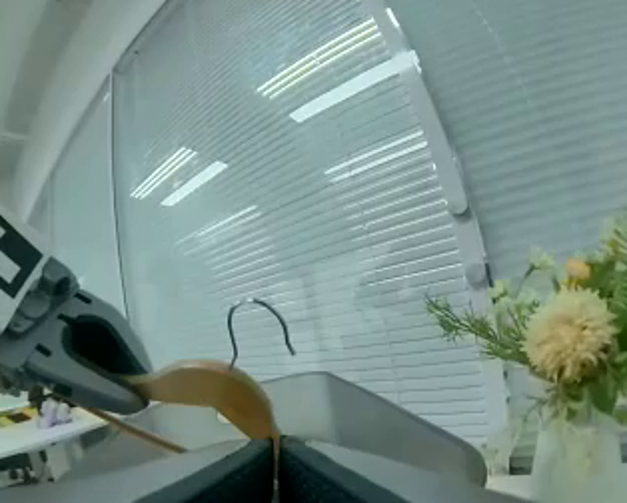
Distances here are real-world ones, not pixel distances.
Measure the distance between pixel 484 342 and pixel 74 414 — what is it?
1.532 m

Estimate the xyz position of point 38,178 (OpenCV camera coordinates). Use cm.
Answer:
(-221.9, -66.4, 189.1)

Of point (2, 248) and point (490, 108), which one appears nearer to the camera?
point (2, 248)

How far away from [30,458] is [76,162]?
1.852 meters

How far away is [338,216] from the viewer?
1.958 feet

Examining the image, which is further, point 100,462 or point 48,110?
point 48,110

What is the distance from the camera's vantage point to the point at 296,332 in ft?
2.063

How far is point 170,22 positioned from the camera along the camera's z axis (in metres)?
0.995

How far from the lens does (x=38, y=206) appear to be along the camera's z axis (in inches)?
76.01

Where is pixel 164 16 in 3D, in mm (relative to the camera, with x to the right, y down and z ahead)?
(-604, -1028, 1045)

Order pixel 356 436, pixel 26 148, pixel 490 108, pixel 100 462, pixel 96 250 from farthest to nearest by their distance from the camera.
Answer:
1. pixel 26 148
2. pixel 96 250
3. pixel 490 108
4. pixel 356 436
5. pixel 100 462

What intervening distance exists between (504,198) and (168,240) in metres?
0.864

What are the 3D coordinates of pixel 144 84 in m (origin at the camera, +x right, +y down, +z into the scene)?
(-0.661, -0.694, 1.044)

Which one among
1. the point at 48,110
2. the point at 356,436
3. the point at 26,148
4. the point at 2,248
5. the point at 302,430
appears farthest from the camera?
the point at 26,148

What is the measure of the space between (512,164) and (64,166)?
7.353ft

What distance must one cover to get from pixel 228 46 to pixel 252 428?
3.213ft

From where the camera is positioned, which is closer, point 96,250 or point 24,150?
point 96,250

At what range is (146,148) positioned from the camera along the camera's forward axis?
3.225 ft

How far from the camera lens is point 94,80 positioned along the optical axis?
1329 mm

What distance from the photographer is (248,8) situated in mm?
770

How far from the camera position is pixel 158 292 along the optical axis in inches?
35.18

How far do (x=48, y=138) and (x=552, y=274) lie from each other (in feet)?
9.402

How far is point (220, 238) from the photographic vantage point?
0.756 meters
